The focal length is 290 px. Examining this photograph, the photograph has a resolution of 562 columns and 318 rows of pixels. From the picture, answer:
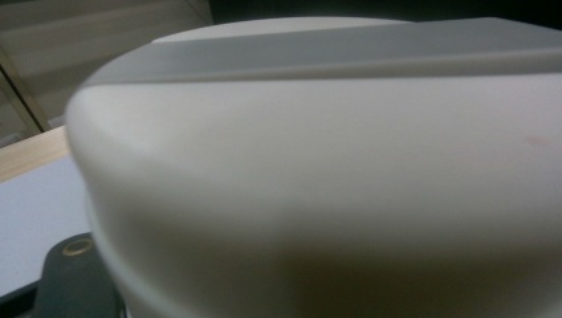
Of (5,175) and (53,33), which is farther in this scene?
(53,33)

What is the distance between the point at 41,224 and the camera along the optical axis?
173 mm

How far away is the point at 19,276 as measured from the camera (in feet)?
0.483

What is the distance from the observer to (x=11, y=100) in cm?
104.0

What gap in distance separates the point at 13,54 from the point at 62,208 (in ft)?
3.968

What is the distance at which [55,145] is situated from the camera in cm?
27.9

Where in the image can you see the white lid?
[318,166]

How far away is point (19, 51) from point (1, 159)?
3.523 feet

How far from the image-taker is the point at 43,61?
3.511ft

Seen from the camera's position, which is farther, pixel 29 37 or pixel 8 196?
pixel 29 37

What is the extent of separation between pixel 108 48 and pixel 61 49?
16.7 cm

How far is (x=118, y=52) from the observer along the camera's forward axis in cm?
125.6

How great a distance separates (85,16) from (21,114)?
44.7cm

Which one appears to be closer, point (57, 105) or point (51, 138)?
point (51, 138)

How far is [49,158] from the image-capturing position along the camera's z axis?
0.263 metres

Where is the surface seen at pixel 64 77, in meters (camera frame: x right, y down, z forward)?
(-0.869, -0.328, 1.143)

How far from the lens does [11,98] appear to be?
1.039 m

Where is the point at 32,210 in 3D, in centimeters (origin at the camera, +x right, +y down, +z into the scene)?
(-15.9, 3.2, 18.3)
